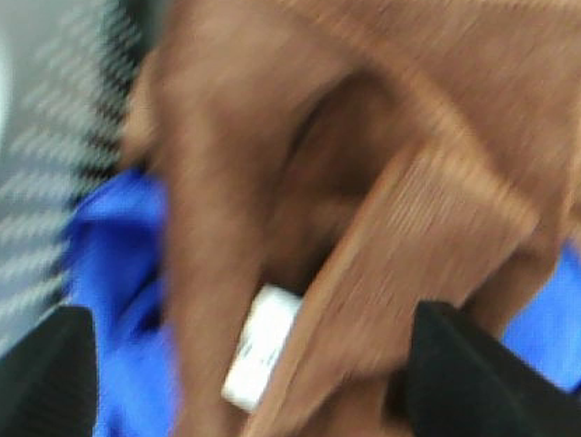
The towel located at (x=364, y=105) is at a depth of 8.0 inches.
The blue cloth located at (x=119, y=273) and the point at (x=248, y=144) are 2.3 inches apart.
The depth of the point at (x=493, y=377) is 3.7 inches.
From where the picture was taken, the grey basket located at (x=44, y=147) is about 6.7 inches away.
The camera sees the blue cloth located at (x=119, y=273) at a depth of 8.4 inches.
Taking depth into account, the point at (x=48, y=177) and the towel located at (x=364, y=105) are 3.6 inches apart.
